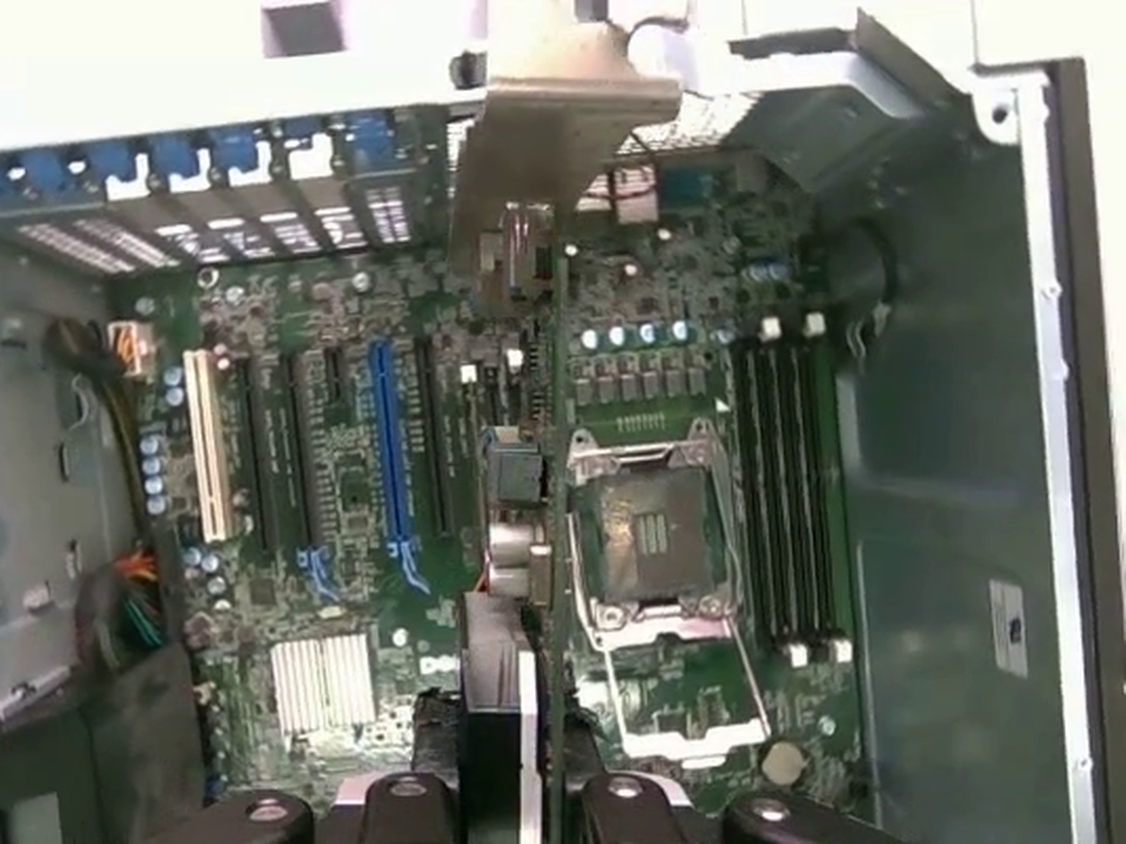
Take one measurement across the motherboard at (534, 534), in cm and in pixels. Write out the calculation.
True size: about 31.2 cm
Edge pixels: (179, 609), (839, 471)
Size in the image = sqrt((839 - 179)^2 + (609 - 471)^2) = 674 px
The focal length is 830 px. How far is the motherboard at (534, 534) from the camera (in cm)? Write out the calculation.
Depth = focal length * true size / size in the image = 830 * 31.2 / 674 = 38.4 cm
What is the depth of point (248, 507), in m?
0.38
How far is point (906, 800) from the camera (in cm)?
35.2
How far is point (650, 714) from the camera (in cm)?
38.5
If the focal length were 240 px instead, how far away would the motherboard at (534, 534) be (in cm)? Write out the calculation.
Depth = focal length * true size / size in the image = 240 * 31.2 / 674 = 11.1 cm
